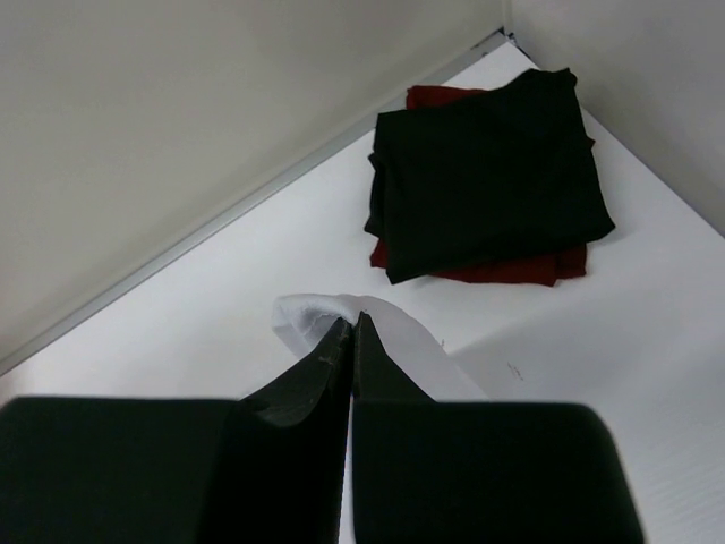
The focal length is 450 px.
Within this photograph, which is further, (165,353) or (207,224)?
(207,224)

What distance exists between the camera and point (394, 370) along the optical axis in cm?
9.7

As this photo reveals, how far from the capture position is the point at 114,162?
1.660 ft

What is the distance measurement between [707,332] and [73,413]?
0.483 meters

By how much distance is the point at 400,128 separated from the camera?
0.475 m

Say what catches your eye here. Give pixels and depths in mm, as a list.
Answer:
- folded black t-shirt [487,170]: 443 mm
- folded dark red t-shirt [499,270]: 458 mm

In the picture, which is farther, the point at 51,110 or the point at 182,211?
the point at 182,211

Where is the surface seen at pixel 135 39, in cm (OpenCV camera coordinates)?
(-22.4, -21.6, 41.4)

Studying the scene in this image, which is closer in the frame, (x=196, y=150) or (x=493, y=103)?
(x=493, y=103)

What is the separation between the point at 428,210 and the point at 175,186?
1.111 feet

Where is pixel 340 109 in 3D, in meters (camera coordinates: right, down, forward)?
(-0.043, -0.215, 0.599)

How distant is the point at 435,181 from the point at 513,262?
0.374ft

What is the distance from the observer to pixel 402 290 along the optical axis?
502 mm

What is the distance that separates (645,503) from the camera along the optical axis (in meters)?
0.362

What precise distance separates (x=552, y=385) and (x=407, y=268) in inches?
6.98

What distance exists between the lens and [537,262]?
1.451 ft

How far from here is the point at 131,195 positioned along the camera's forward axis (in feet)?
1.814

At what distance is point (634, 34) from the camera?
1.318 feet
